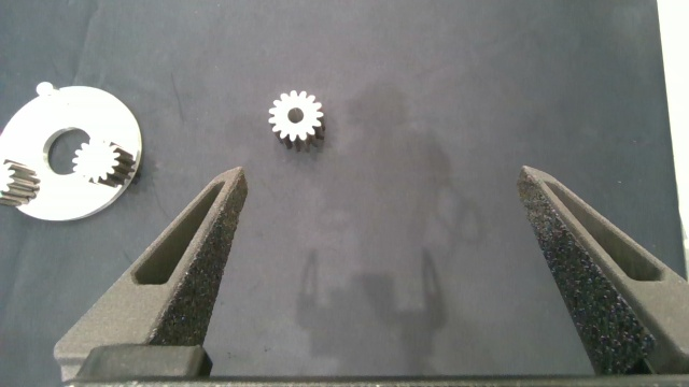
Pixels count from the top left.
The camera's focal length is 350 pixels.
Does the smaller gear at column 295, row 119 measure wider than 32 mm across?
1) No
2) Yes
2)
